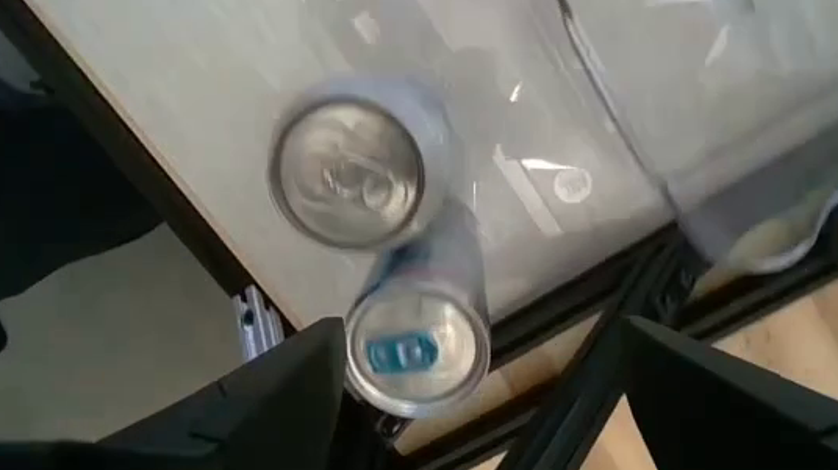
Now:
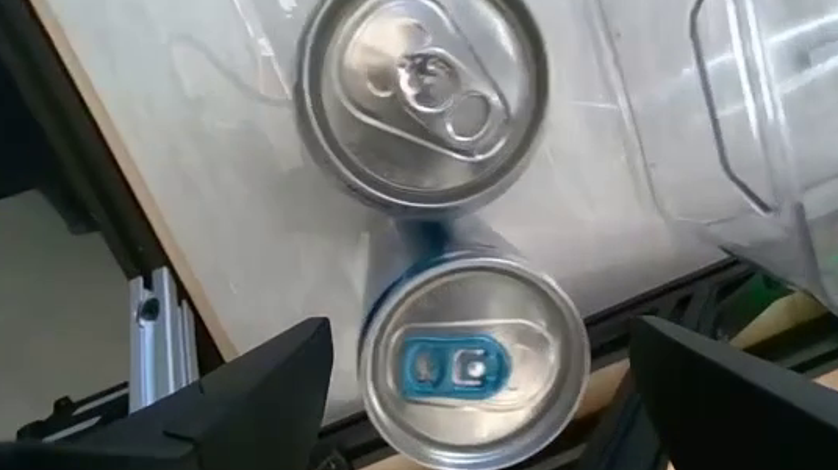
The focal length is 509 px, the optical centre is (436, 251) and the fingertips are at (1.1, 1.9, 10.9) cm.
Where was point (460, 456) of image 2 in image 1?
[422, 406]
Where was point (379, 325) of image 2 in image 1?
[350, 334]
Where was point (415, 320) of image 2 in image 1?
[371, 330]
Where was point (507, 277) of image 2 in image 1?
[427, 297]
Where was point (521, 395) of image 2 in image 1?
[452, 369]
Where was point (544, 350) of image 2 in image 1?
[462, 339]
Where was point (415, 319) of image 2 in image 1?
[371, 329]
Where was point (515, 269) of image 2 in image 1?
[432, 291]
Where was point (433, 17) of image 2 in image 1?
[337, 132]
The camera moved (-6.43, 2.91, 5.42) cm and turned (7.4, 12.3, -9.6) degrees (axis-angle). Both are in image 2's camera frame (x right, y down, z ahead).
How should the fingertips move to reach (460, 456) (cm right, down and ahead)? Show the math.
Match in image 1: (422, 406)
Lens distortion: small
With the camera's turn undone = (422, 406) rotated by (-7.4, -12.3, 9.6) degrees = (273, 474)
Shift in x = 273 - 460 = -187 px
Pixels from centre = 273 - 436 = -163 px
Depth = (focal length * move right - pixels from centre * move ahead) / shift = (509 * (-6.43) - (-163) * 5.42) / (-187) = (-3272.87 - (-883.46)) / (-187) = -2389.41 / (-187) = 12.8 cm
Right of the camera = (x - centre x) * depth / focal length = (460 - 436) * 12.8 / 509 = 0.6 cm
Down from the camera = (y - centre y) * depth / focal length = (456 - 251) * 12.8 / 509 = 5.2 cm
From the fingertips = (right, down, depth) - fingertips = (0.6, 5.2, 12.8) - (1.1, 1.9, 10.9) = (-0.5, 3.3, 1.9) cm
Between the fingers? no
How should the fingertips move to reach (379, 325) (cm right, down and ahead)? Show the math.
Match in image 1: (350, 334)
Lens distortion: small
With the camera's turn undone = (350, 334) rotated by (-7.4, -12.3, 9.6) degrees = (207, 384)
Shift in x = 207 - 379 = -172 px
Pixels from centre = 207 - 436 = -229 px
Depth = (focal length * move right - pixels from centre * move ahead) / shift = (509 * (-6.43) - (-229) * 5.42) / (-172) = (-3272.87 - (-1241.18)) / (-172) = -2031.69 / (-172) = 11.8 cm
Right of the camera = (x - centre x) * depth / focal length = (379 - 436) * 11.8 / 509 = -1.3 cm
Down from the camera = (y - centre y) * depth / focal length = (325 - 251) * 11.8 / 509 = 1.7 cm
From the fingertips = (right, down, depth) - fingertips = (-1.3, 1.7, 11.8) - (1.1, 1.9, 10.9) = (-2.4, -0.2, 0.9) cm
Between the fingers? maybe
